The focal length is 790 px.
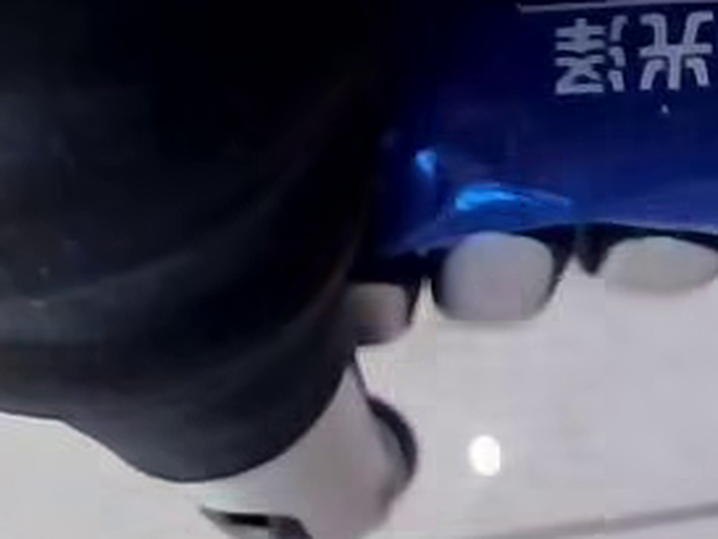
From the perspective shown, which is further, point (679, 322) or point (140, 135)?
point (679, 322)

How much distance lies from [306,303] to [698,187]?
45mm

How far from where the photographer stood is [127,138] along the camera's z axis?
0.06 meters

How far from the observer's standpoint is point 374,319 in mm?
105

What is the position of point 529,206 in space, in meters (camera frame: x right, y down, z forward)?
(0.020, -0.007, 0.091)

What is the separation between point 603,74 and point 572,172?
1.1 cm

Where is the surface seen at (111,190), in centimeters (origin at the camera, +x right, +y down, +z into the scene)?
(-1.9, -0.6, 6.4)

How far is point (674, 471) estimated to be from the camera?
20.52 inches

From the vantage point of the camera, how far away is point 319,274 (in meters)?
0.08

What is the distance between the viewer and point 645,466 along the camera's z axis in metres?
0.53

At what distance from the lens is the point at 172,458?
0.09 m

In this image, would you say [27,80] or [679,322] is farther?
[679,322]

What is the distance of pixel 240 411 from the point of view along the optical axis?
0.09m

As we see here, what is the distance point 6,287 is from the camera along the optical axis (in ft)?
0.24

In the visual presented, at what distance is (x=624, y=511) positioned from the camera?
55.5 cm

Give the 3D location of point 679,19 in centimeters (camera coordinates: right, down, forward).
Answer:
(3.4, -2.7, 8.3)

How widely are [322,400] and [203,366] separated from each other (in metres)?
0.02

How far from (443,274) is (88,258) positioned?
4.9 centimetres

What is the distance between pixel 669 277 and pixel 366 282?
0.133ft

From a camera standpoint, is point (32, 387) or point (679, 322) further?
point (679, 322)

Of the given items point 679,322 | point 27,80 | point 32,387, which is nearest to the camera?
point 27,80

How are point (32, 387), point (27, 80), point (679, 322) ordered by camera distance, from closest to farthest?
1. point (27, 80)
2. point (32, 387)
3. point (679, 322)
